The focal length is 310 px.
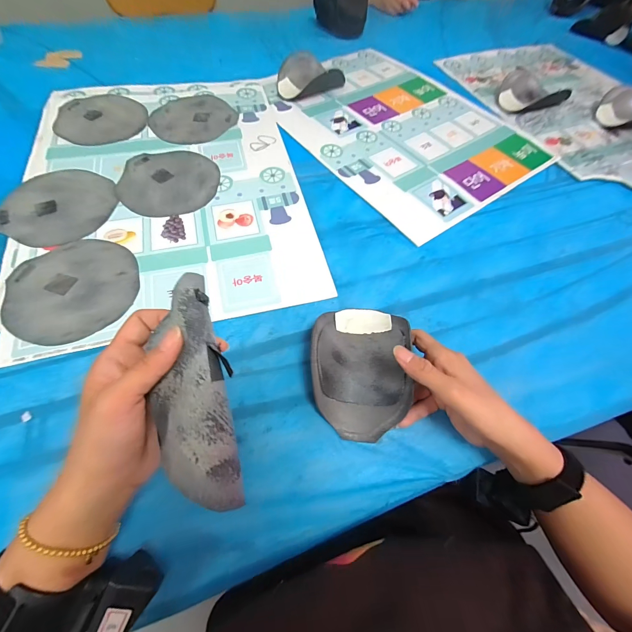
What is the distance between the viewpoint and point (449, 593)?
21.3 centimetres

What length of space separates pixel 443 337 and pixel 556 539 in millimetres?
213

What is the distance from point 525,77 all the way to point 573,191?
0.338 metres

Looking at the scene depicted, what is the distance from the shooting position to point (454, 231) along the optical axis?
471 mm

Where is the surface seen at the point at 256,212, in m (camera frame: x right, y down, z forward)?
(-0.089, -0.155, 0.463)

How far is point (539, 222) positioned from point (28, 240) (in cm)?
75.4

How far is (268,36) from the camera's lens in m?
0.835

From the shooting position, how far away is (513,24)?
96.4cm

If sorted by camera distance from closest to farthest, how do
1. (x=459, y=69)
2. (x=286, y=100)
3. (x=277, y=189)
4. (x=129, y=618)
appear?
1. (x=129, y=618)
2. (x=277, y=189)
3. (x=286, y=100)
4. (x=459, y=69)

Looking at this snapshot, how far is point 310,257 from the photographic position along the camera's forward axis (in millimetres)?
427

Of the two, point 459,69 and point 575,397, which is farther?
point 459,69

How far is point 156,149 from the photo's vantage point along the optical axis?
521mm

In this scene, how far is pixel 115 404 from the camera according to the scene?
19.4 centimetres

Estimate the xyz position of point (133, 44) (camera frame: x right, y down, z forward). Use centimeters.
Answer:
(-45.3, -67.6, 77.0)

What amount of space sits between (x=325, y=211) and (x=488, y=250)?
0.246 meters

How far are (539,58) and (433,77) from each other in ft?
1.195

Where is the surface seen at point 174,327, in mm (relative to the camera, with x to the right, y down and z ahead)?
(-100, 8, 218)

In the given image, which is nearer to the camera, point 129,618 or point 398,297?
point 129,618

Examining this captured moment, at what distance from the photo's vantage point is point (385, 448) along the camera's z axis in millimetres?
309

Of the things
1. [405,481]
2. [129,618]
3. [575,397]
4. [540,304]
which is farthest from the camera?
[540,304]

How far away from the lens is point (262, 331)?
0.369 meters

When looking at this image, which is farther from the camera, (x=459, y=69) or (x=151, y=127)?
(x=459, y=69)

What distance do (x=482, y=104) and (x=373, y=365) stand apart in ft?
2.241
